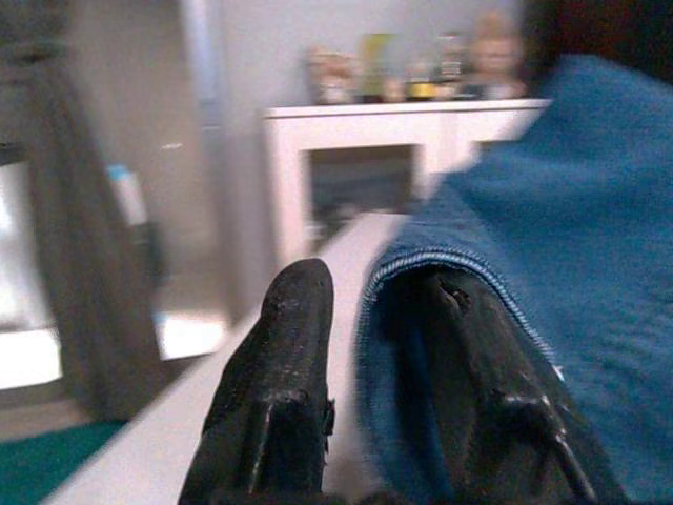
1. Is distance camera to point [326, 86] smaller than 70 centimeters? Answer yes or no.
no
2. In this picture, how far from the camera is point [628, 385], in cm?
9.4 centimeters
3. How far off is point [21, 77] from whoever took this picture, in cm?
85.9 centimeters
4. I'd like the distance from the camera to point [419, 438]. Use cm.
9.3 centimeters
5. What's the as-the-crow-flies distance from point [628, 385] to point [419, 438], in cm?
4.8 centimeters
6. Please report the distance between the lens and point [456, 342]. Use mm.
68 millimeters
